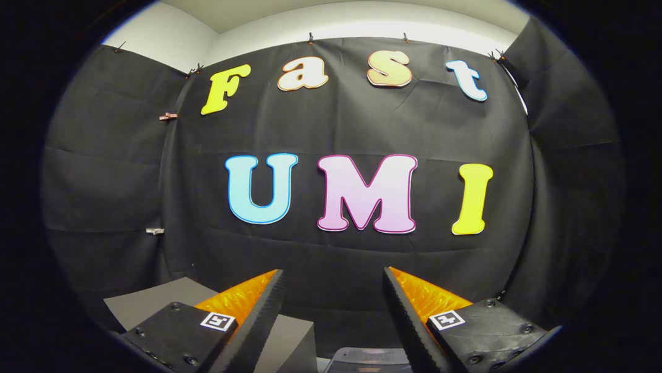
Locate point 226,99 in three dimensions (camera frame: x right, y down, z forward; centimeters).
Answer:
(-52.3, -49.3, 79.8)

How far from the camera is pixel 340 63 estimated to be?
0.733m

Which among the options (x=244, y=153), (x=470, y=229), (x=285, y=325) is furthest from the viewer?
(x=244, y=153)

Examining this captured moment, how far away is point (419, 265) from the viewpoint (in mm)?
645

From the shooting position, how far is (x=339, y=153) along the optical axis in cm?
72.2

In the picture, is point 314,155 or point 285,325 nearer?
point 285,325

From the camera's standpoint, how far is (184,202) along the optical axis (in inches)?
32.31

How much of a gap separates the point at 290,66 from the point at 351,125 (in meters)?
0.483

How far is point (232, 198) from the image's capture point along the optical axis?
774 mm

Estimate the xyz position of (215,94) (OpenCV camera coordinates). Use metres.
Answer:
(-0.618, -0.559, 0.809)

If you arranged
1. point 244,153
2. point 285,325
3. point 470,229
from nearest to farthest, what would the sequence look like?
point 285,325 → point 470,229 → point 244,153

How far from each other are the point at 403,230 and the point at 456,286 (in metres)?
0.407

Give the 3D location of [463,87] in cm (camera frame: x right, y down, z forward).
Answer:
(61.0, -53.2, 65.3)

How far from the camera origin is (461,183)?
64.6 centimetres

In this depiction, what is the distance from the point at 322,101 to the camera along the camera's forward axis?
738 mm

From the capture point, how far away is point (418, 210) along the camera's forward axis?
66.5 cm

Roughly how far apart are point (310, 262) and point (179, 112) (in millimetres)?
1197

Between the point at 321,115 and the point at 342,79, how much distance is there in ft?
0.725

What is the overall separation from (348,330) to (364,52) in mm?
1480

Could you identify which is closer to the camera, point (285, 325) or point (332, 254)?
point (285, 325)

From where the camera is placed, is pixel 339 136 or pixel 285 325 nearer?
pixel 285 325

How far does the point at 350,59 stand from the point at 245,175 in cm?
75.5

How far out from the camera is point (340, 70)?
0.731 m
